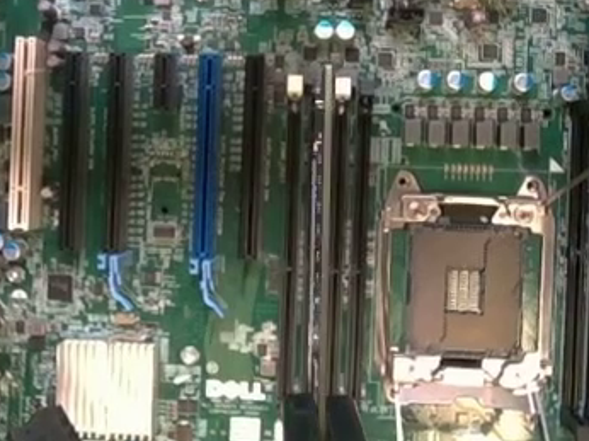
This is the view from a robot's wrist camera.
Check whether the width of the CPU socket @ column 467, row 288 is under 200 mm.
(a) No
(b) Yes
(b)
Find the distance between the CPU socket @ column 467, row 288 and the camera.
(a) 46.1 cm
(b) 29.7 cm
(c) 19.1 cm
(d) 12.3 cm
(b)
